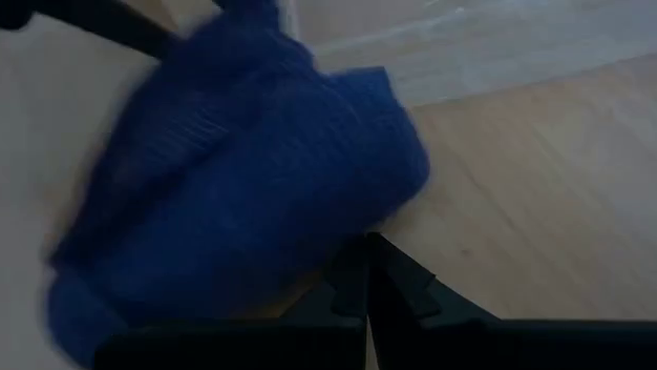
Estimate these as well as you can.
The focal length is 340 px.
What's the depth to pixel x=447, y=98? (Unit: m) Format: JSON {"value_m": 0.123}
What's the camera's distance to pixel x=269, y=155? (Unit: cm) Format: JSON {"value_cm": 8.8}
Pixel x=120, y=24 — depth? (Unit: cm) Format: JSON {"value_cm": 12.5}
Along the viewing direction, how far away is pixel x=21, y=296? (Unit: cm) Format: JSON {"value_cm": 13.9}
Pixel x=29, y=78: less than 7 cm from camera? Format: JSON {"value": false}
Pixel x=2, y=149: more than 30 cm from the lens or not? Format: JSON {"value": false}
